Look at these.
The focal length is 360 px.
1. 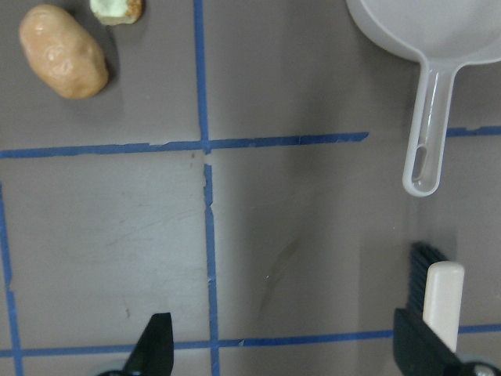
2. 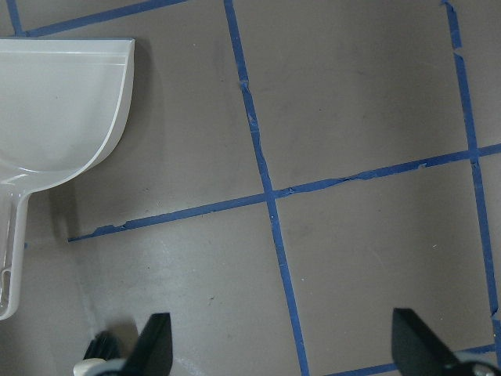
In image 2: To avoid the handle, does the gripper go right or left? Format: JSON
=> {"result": "right"}
